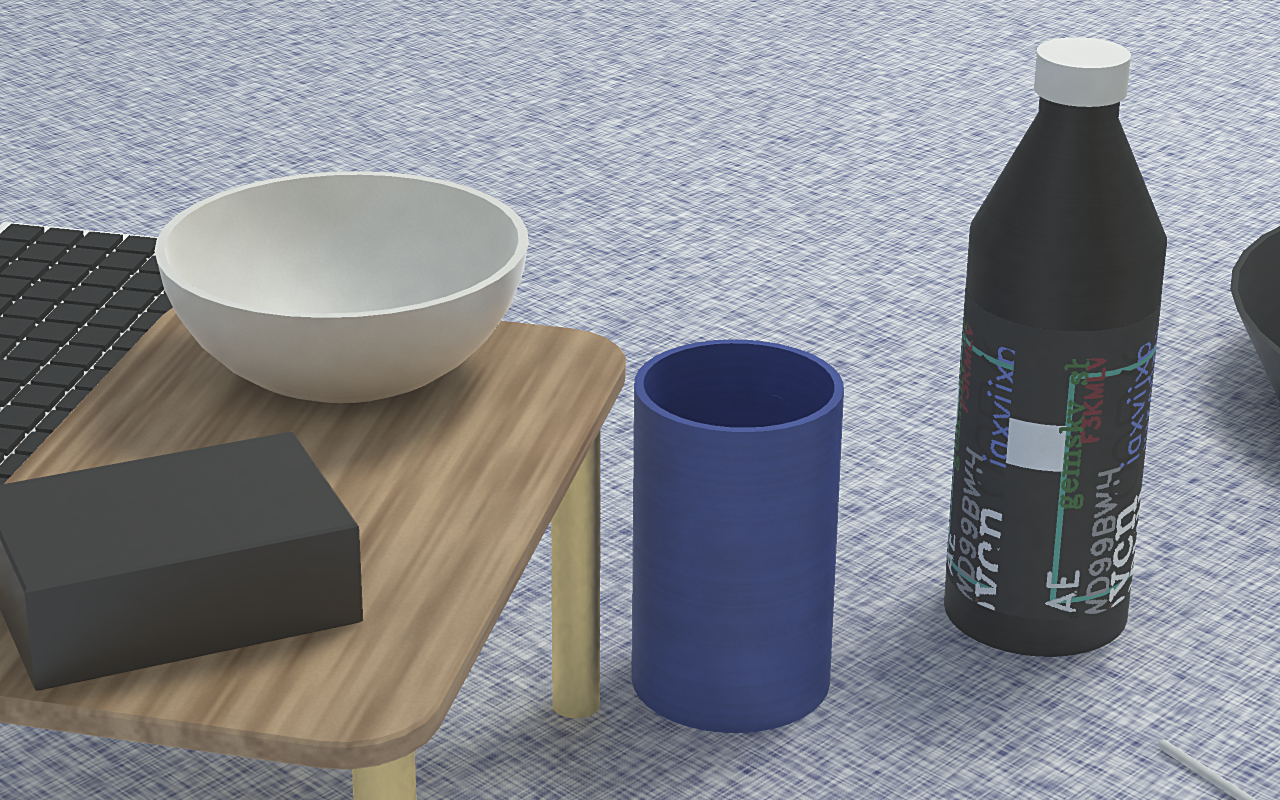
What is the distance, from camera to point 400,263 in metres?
0.862

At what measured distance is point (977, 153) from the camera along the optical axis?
4.442ft

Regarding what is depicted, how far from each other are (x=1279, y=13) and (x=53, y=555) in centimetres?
106.5

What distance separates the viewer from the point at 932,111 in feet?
4.619

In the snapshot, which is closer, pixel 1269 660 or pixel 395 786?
pixel 395 786

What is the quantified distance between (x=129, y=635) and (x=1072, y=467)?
0.353 metres

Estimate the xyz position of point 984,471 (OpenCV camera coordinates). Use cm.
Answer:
(11.7, 2.4, 90.6)

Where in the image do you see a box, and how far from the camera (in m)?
[174, 559], 0.667 m

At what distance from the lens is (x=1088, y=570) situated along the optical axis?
912mm

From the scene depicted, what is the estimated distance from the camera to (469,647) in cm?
68.8

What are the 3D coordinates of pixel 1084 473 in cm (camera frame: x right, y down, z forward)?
(14.9, 2.5, 89.4)

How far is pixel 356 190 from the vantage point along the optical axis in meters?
0.863

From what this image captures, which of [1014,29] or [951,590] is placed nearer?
[951,590]

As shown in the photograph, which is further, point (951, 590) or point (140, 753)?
point (951, 590)

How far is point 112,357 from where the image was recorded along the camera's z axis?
1093 millimetres

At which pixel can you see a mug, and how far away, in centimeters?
(734, 533), 84.8 centimeters

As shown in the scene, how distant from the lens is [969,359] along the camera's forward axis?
900mm

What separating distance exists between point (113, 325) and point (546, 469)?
0.401 m

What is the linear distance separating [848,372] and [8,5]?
25.97 inches
